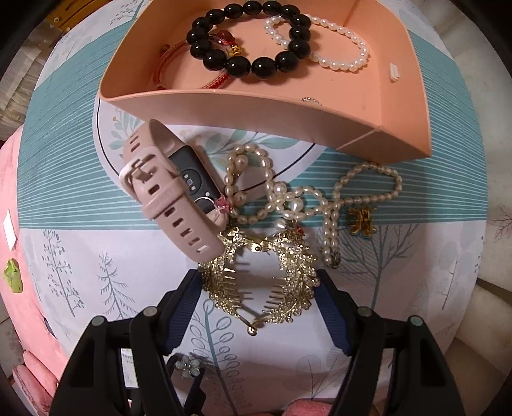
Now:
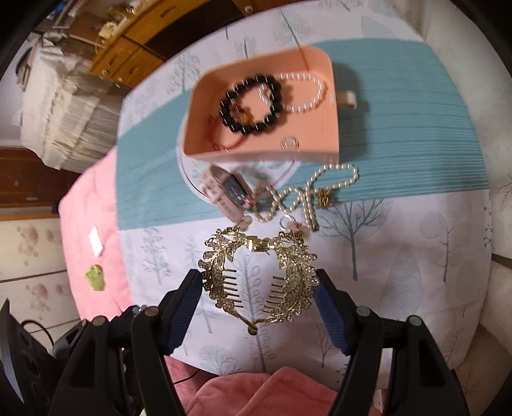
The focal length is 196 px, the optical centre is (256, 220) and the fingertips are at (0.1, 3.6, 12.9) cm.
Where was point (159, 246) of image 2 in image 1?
[63, 262]
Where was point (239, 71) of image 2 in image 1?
out of view
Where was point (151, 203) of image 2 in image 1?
[49, 192]
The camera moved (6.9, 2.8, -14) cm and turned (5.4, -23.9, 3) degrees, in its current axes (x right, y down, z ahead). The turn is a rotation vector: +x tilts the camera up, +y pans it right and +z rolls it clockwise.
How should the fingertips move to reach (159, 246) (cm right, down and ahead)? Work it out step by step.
In image 1: (63, 262)
Lens distortion: too large to triangulate
Depth ≈ 30.8 cm
Right of the camera ≈ -16.9 cm
Down from the camera ≈ 4.5 cm
Offset = (right, down, depth) − fingertips = (-16.9, 4.5, 30.8) − (0.1, 3.6, 12.9) = (-17.0, 0.9, 17.9) cm
Would closing now pinch that exact spot? no
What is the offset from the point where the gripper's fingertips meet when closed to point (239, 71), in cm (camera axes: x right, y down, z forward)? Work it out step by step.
In image 1: out of view, so can't triangulate
Depth ≈ 20.1 cm
Right of the camera ≈ -2.3 cm
Down from the camera ≈ -19.5 cm
Offset = (right, down, depth) − fingertips = (-2.3, -19.5, 20.1) − (0.1, 3.6, 12.9) = (-2.4, -23.1, 7.2) cm
Would closing now pinch that exact spot? no
